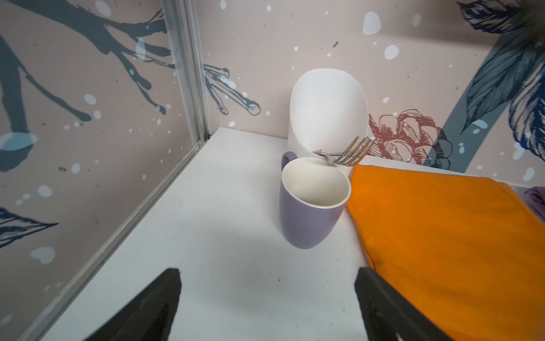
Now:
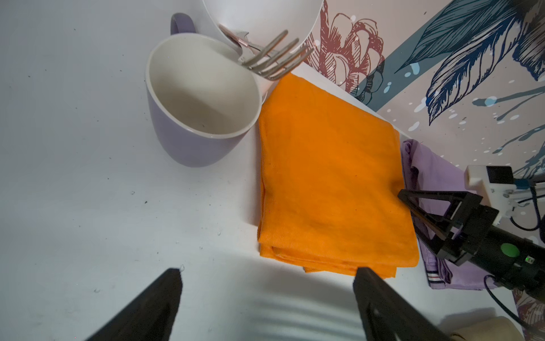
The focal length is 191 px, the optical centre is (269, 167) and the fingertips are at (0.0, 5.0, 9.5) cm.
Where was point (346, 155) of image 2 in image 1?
[448, 217]
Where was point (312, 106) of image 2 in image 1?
[389, 182]
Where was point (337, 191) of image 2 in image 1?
[457, 255]
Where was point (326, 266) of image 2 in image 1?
out of view
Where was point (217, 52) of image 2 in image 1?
[312, 163]
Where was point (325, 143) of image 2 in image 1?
[418, 210]
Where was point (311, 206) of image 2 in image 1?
[431, 273]
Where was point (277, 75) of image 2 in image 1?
[354, 163]
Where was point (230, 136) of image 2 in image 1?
[335, 206]
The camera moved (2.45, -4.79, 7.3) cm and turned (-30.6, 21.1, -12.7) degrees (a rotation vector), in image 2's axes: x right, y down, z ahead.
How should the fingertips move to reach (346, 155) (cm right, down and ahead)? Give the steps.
Match in image 1: (448, 217)
Lens distortion: small, but non-square pixels can throw off triangulation
Estimated depth ≈ 31.2 cm
Right of the camera ≈ 12.5 cm
Down from the camera ≈ -1.8 cm
Offset = (right, down, depth) − fingertips = (12.5, -1.8, 31.2) − (0.0, 5.0, 9.5) = (12.5, -6.8, 21.7) cm
Between the fingers? no
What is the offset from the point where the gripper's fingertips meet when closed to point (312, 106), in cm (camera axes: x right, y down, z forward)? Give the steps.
Match in image 1: (389, 182)
Lens distortion: small
Corrected for the turn = (389, 182) rotated by (30.6, -21.1, 12.7) degrees = (316, 97)
Disparity in y = 97 − 106 = -9 px, too small to triangulate
Estimated depth ≈ 30.6 cm
Right of the camera ≈ 6.9 cm
Down from the camera ≈ -9.1 cm
Offset = (right, down, depth) − fingertips = (6.9, -9.1, 30.6) − (0.0, 5.0, 9.5) = (6.9, -14.1, 21.1) cm
Between the fingers? no
